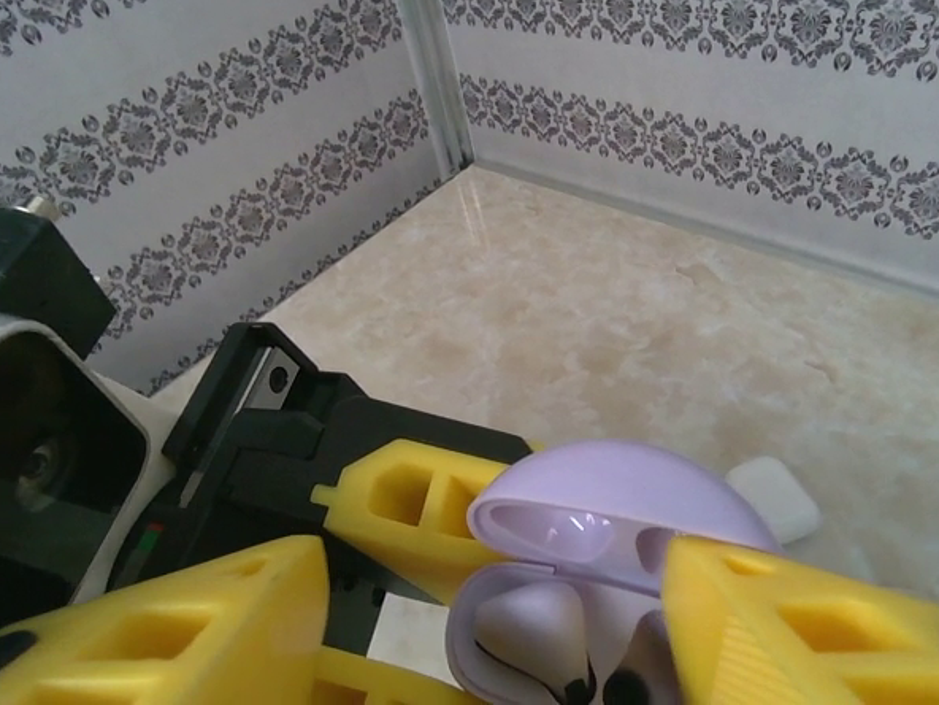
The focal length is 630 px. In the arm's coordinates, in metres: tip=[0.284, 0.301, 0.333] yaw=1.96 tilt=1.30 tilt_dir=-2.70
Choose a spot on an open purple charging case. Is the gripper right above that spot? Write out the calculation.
Open purple charging case: at (620, 499)
Where the gripper would land: (504, 583)
Offset right in the picture ≈ 0.019 m
Offset up in the picture ≈ 0.002 m
Picture right, in the arm's axes = (cos(yaw), sin(yaw)) = (cos(1.96), sin(1.96)) = (-0.379, 0.925)
Picture up, in the arm's axes = (-sin(yaw), cos(yaw)) = (-0.925, -0.379)
Move = offset right × picture right + offset up × picture up = 0.019 × (-0.379, 0.925) + 0.002 × (-0.925, -0.379) = (-0.009, 0.017) m
Target = tip + move = (0.284, 0.301) + (-0.009, 0.017) = (0.275, 0.318) m
Length of the move = √((-0.009)² + 0.017²) = 0.019 m
Lined up (within 0.02 m)? 0.019 < 0.02, so yes
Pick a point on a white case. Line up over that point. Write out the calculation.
White case: at (774, 496)
Where the gripper would land: (504, 583)
Offset right in the picture ≈ 0.133 m
Offset up in the picture ≈ 0.187 m
Picture right, in the arm's axes = (cos(yaw), sin(yaw)) = (cos(1.96), sin(1.96)) = (-0.379, 0.925)
Picture up, in the arm's axes = (-sin(yaw), cos(yaw)) = (-0.925, -0.379)
Move = offset right × picture right + offset up × picture up = 0.133 × (-0.379, 0.925) + 0.187 × (-0.925, -0.379) = (-0.223, 0.052) m
Target = tip + move = (0.284, 0.301) + (-0.223, 0.052) = (0.061, 0.353) m
Length of the move = √((-0.223)² + 0.052²) = 0.229 m
Already lined up (within 0.02 m)? 0.229 ≥ 0.02, so no
